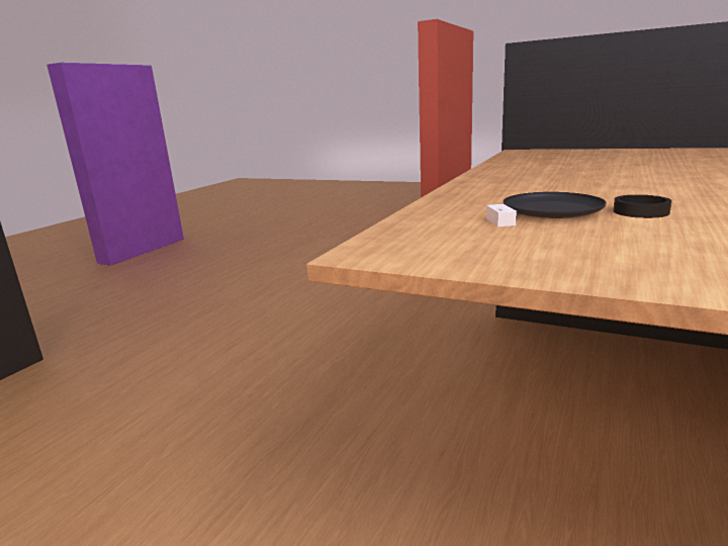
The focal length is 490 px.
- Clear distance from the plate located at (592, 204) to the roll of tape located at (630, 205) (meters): 0.015
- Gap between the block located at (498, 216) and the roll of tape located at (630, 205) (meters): 0.202
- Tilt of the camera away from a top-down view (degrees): 70
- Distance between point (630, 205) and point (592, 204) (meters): 0.087
